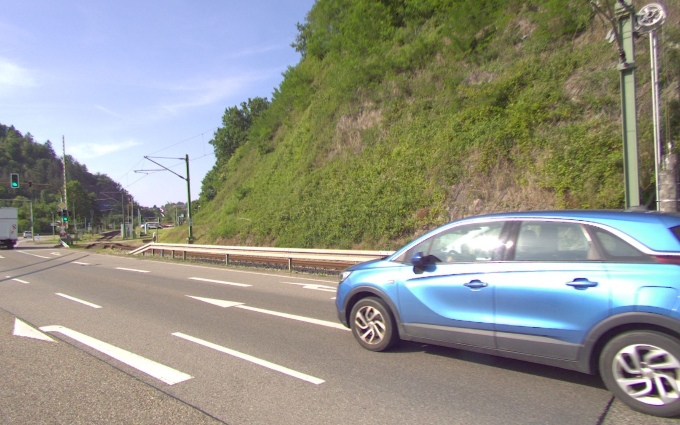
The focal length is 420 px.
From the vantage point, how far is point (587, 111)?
15966 millimetres

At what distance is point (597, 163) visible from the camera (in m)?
14.2

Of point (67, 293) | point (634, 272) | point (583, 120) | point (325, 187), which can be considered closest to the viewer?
point (634, 272)

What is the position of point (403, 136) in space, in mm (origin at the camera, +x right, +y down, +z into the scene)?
(3334, -3921, 22761)

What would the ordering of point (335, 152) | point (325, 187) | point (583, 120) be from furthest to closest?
point (335, 152) → point (325, 187) → point (583, 120)

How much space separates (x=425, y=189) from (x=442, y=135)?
9.11 ft

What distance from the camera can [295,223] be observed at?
24332 mm

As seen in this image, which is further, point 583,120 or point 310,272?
point 583,120

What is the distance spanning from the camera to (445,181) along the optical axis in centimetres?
1824

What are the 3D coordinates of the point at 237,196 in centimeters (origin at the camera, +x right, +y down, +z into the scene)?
(-889, -134, 3595)

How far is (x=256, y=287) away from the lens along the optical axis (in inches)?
422

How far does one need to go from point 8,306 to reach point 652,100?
53.3 feet

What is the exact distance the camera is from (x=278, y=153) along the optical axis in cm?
4237

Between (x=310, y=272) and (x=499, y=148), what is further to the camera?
(x=499, y=148)

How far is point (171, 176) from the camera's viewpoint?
111ft

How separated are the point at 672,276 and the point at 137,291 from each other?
34.4 ft

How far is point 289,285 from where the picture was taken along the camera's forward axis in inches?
439

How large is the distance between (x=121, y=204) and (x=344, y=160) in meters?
49.7

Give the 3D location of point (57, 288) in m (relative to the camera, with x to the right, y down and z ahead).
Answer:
(-7.87, 2.06, 11.17)

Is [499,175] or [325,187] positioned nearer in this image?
[499,175]

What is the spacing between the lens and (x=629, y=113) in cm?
1483

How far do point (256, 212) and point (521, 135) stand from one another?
68.1ft

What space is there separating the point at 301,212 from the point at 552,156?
13.1 meters
